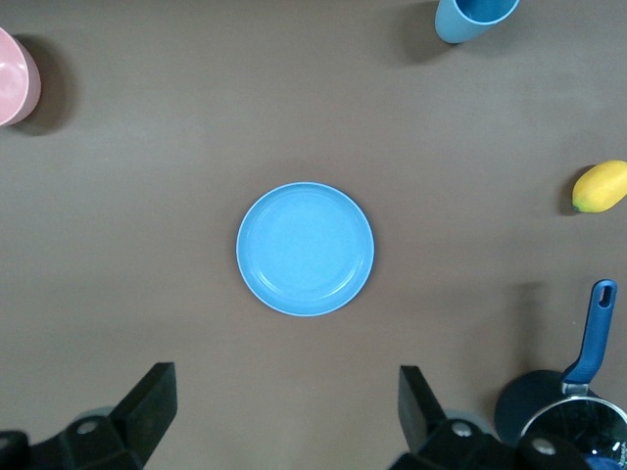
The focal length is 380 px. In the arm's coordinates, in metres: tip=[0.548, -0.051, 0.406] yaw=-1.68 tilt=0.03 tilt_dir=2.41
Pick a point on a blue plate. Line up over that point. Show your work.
Blue plate: at (306, 249)
Going straight down, the gripper lands at: (311, 238)
Error right in the picture ≈ -0.008 m
Error up in the picture ≈ -0.016 m
Picture right, in the arm's axes = (cos(yaw), sin(yaw)) = (cos(-1.68), sin(-1.68)) = (-0.109, -0.994)
Picture up, in the arm's axes = (-sin(yaw), cos(yaw)) = (0.994, -0.109)
Move = error right · picture right + error up · picture up = -0.008 · (-0.109, -0.994) + (-0.016) · (0.994, -0.109) = (-0.015, 0.010) m
Target = tip + move = (0.548, -0.051) + (-0.015, 0.010) = (0.533, -0.041) m
Distance to move = √((-0.015)² + 0.010²) = 0.018 m
Lined up before moving (within 0.02 m)? 0.018 < 0.02, so yes
